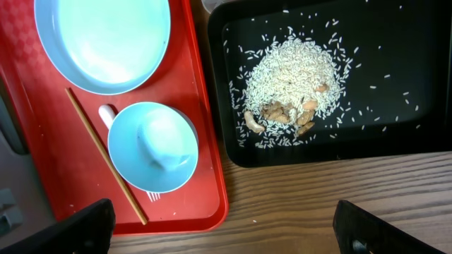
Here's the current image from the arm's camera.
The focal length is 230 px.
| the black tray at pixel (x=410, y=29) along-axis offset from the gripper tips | 20.0 centimeters |
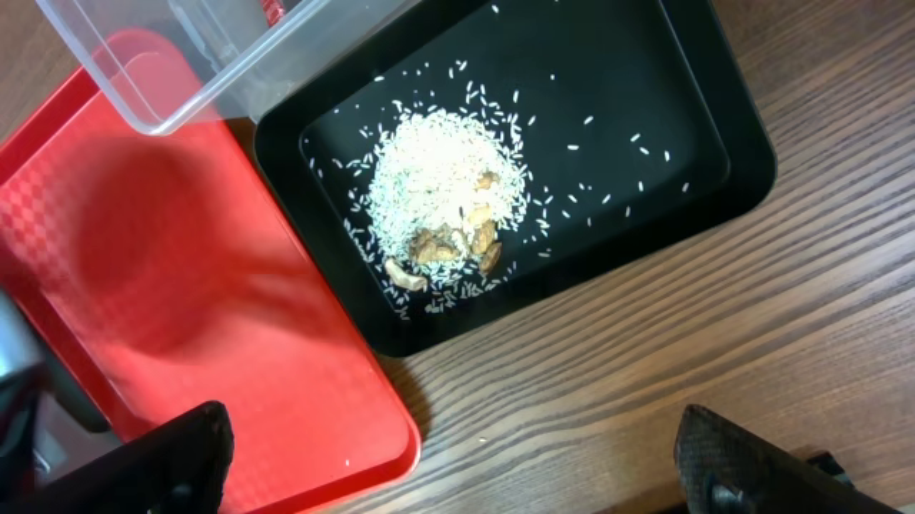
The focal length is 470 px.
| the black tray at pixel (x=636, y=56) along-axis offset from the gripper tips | 22.4 centimeters |
